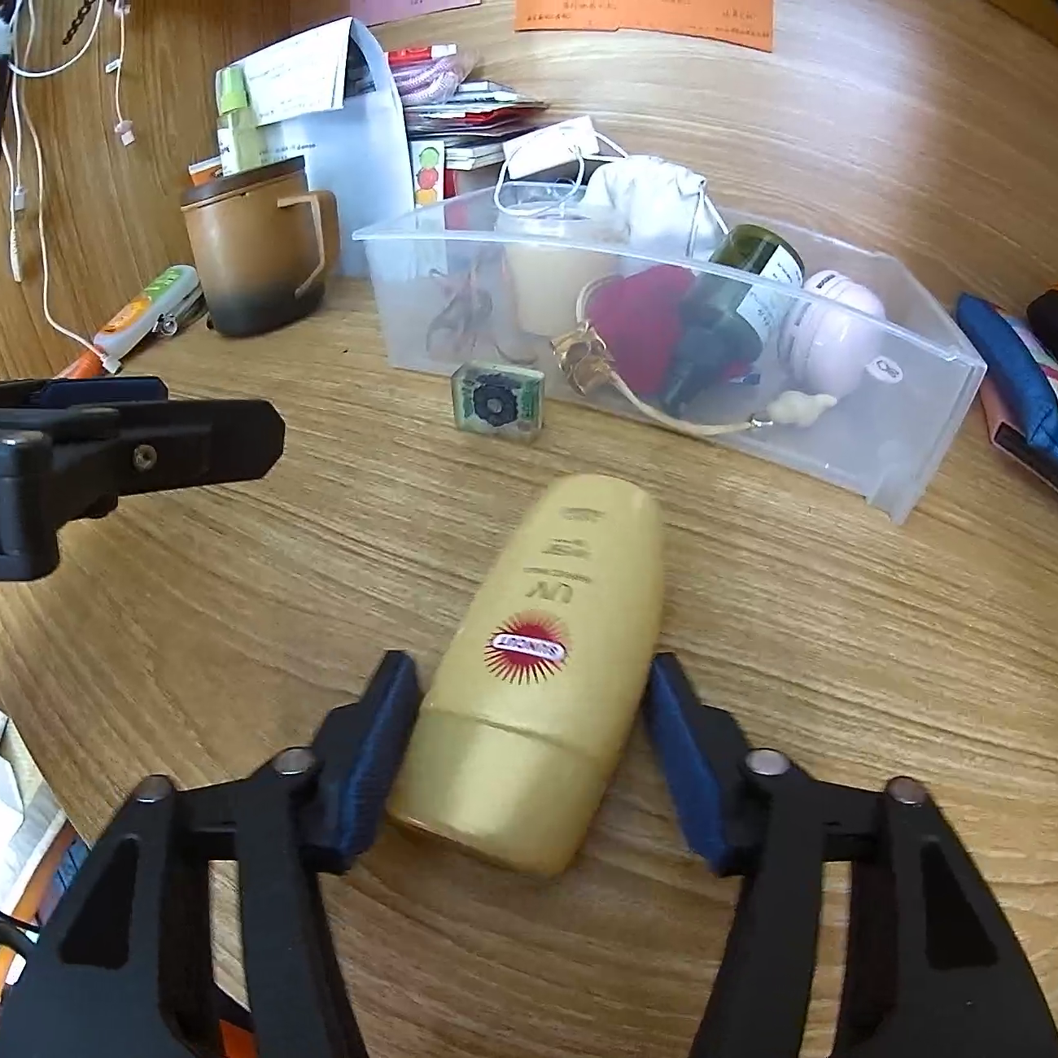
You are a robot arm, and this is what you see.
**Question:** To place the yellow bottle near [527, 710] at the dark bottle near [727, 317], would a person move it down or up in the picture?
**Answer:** Up.

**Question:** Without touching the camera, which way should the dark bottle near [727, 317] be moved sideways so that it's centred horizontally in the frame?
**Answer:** Left.

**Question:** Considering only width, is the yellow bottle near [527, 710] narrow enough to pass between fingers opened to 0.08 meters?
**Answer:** Yes.

